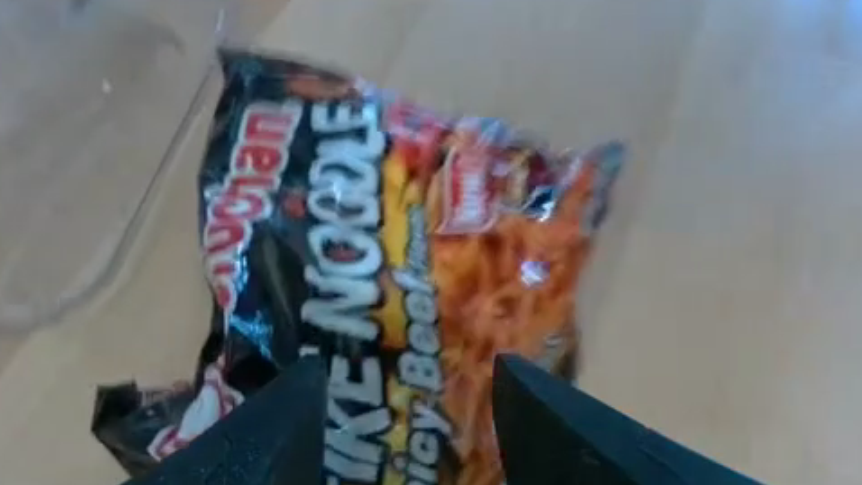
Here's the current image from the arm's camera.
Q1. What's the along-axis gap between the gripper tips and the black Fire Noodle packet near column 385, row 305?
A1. 0.7 inches

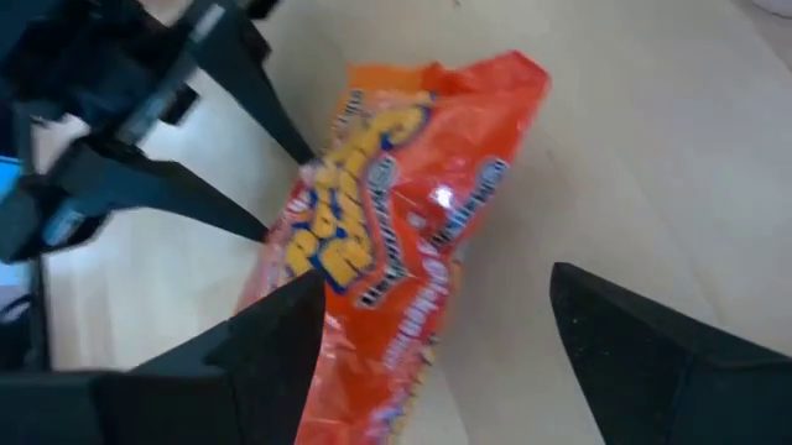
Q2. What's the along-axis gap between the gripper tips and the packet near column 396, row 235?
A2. 0.8 inches

